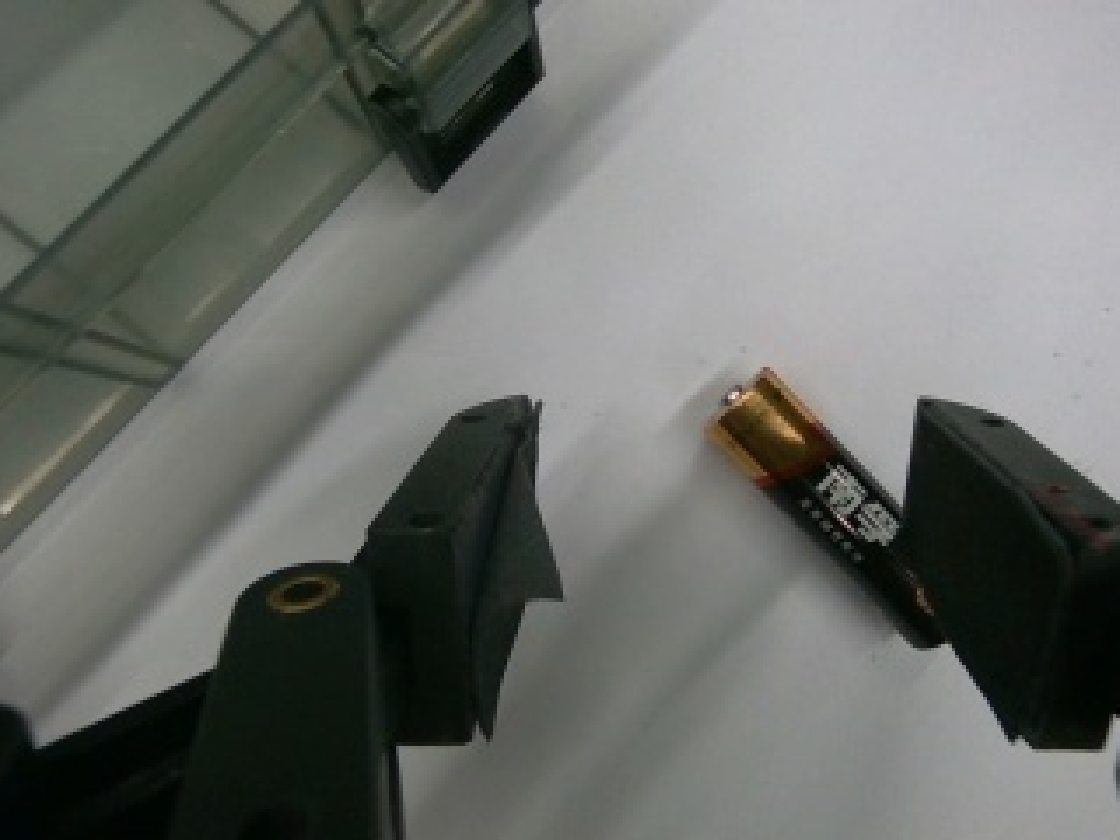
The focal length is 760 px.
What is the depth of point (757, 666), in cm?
12.0
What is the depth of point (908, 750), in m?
0.122
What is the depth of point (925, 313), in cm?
12.9
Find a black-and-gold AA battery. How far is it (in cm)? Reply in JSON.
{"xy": [768, 432], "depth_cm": 11.2}
